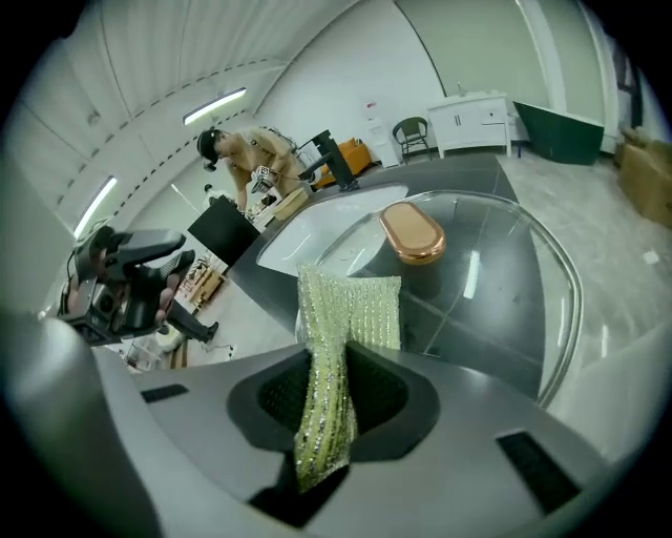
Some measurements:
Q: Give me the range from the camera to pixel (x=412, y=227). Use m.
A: 0.111 m
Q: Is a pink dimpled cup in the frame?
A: no
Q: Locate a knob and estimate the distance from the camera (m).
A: (x=413, y=232), 0.107 m
